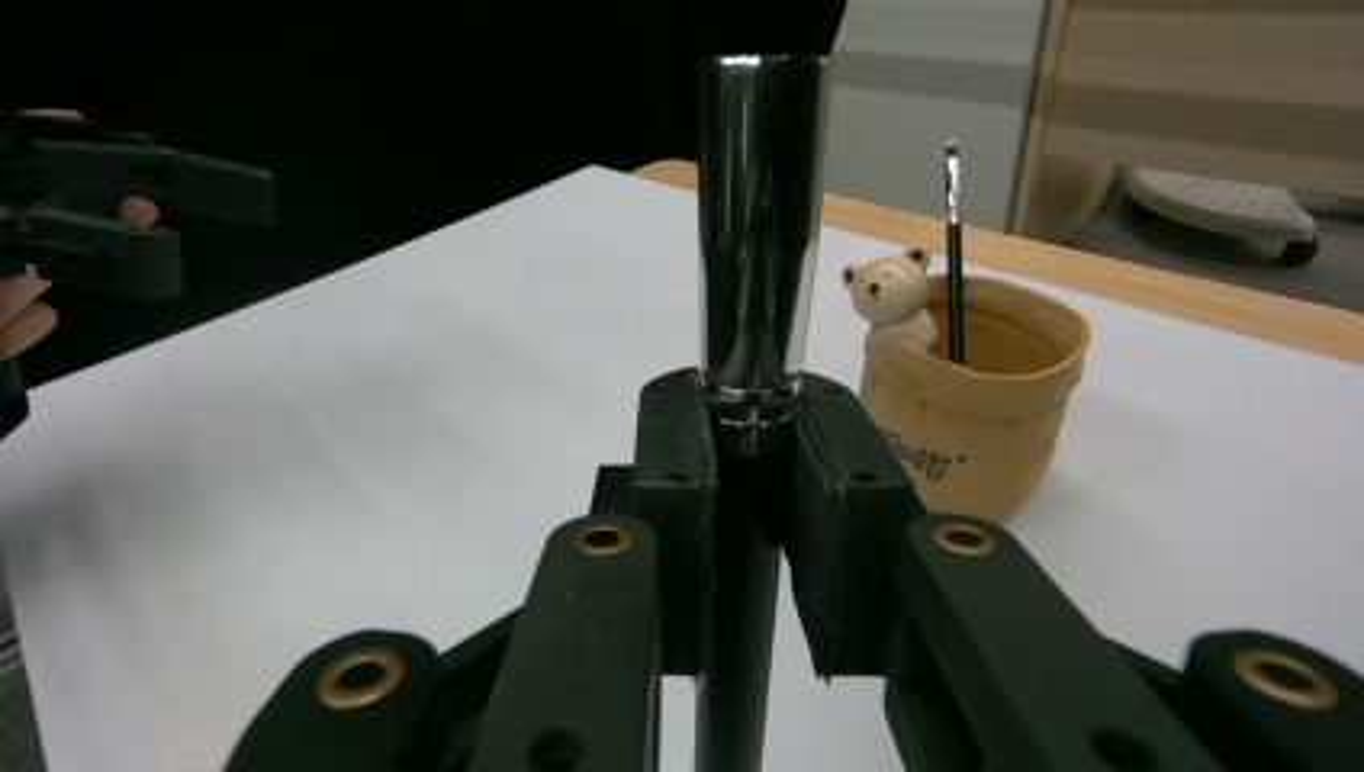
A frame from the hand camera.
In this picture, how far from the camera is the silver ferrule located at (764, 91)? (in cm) 7 cm
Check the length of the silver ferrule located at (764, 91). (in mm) 44 mm
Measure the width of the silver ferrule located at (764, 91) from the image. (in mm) 13 mm
